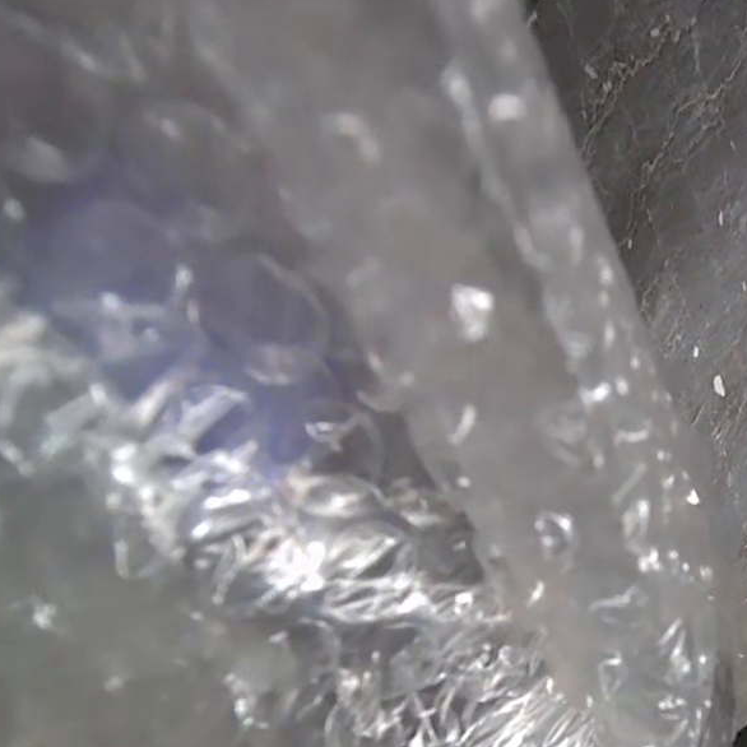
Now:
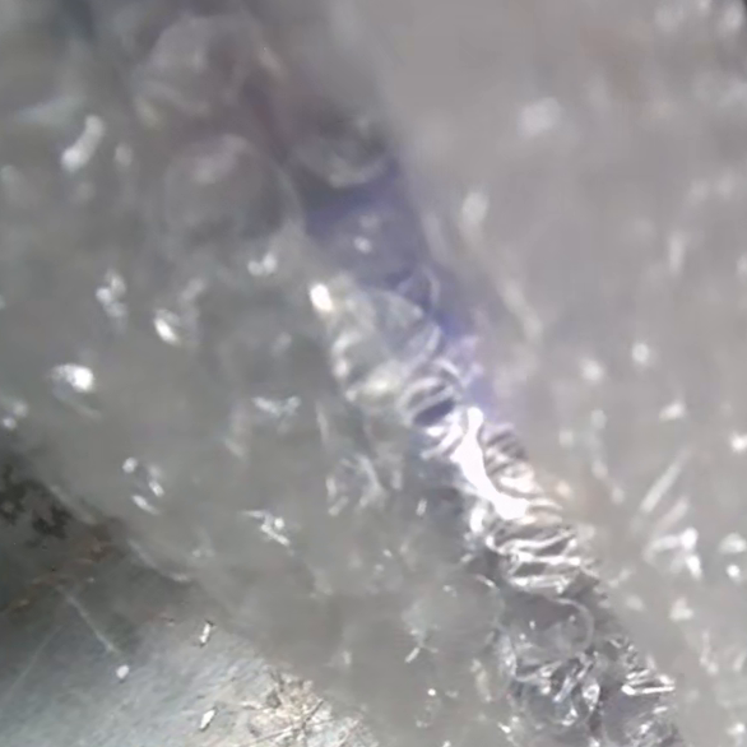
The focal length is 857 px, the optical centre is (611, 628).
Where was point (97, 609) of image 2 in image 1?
out of view
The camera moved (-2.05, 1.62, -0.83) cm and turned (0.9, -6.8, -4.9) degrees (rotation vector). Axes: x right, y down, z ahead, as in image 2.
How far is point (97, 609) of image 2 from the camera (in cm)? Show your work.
Same point in image 1: out of view, so can't triangulate
Estimated depth ≈ 10.4 cm
